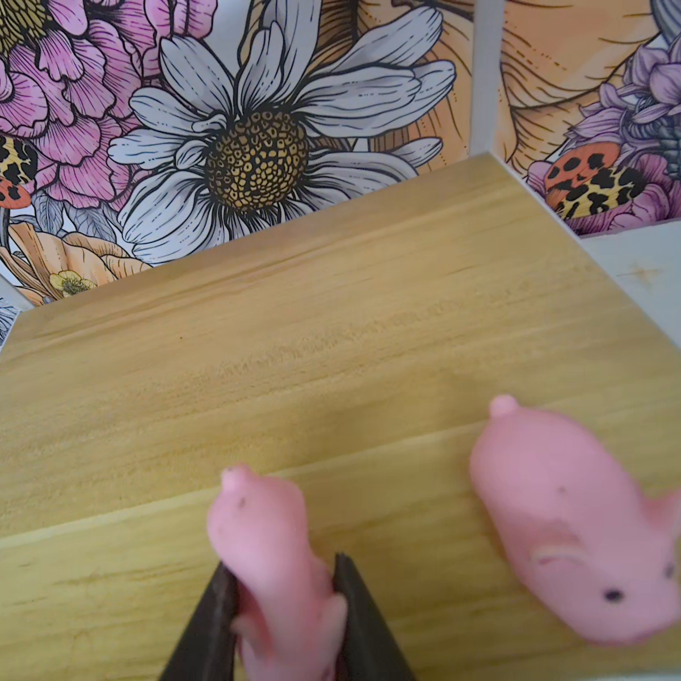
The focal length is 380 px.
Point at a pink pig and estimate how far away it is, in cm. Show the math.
Pixel: (588, 537)
Edge pixels: (536, 595), (614, 460)
Apparent size = √((614 − 536)² + (595 − 460)²) = 156 px
True size ≈ 3.2 cm
Depth = focal length × true size / apparent size = 380 × 3.2 / 156 = 7.8 cm
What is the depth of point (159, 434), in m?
0.154
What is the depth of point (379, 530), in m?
0.110
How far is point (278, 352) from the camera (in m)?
0.161
